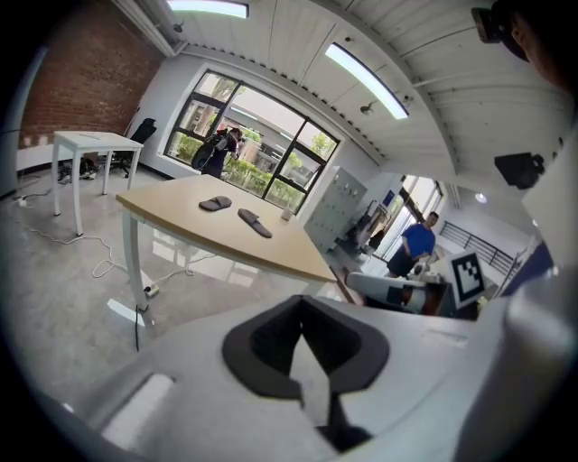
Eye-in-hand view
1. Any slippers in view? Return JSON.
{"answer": true}
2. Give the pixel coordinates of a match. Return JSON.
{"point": null}
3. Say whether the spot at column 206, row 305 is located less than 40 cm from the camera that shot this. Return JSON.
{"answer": false}
